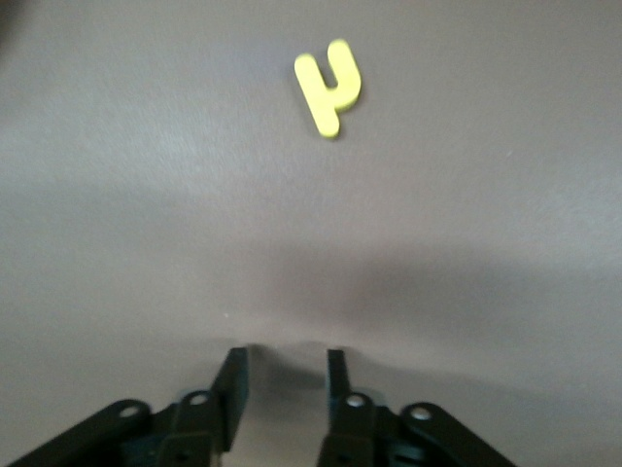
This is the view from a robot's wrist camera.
Along the camera's viewing axis, pixel (296, 34) is 6.3 inches out.
Pixel (201, 441) has a depth from the camera of 3.6 inches.
The distance between the lens and pixel (222, 287) is 6.6 inches.
Pixel (328, 22) has a depth from the camera of 6.3 inches.
Pixel (575, 96) has a depth from the camera of 6.1 inches.
From where the picture was taken, pixel (176, 96) is about 6.5 inches away.
Pixel (132, 245) sits 6.6 inches from the camera.
